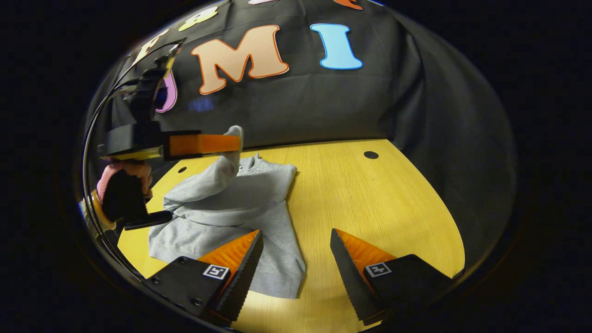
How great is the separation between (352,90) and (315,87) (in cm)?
15.9

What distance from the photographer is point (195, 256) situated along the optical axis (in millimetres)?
232

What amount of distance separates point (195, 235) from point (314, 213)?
313 mm

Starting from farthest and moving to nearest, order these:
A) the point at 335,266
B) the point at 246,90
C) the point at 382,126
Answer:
the point at 382,126, the point at 246,90, the point at 335,266

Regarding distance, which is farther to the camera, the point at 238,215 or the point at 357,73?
the point at 357,73

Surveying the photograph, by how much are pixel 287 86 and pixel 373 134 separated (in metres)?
0.451

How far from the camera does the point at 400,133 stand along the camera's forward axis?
2.078 ft

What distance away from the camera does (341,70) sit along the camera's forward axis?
0.457 metres

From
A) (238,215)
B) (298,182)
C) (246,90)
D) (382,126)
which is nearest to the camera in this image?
(238,215)

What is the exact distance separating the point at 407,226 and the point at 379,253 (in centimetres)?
26.5

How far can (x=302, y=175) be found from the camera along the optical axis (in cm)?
45.7

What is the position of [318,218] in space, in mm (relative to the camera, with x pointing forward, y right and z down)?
(320, 52, 123)

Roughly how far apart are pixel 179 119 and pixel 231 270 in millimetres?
763

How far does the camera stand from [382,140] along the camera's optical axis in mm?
605

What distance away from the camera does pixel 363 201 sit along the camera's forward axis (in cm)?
33.9

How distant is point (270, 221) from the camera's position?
0.301 meters

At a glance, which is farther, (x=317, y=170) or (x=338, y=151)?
(x=338, y=151)

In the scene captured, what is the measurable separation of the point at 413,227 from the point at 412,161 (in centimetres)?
72.5

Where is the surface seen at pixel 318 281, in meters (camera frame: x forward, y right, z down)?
(0.192, 0.041, 0.226)

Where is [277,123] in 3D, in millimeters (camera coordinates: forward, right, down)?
(587, -78, -218)

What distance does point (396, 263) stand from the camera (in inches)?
2.41

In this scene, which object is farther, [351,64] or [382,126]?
[382,126]

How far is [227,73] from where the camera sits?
435 millimetres
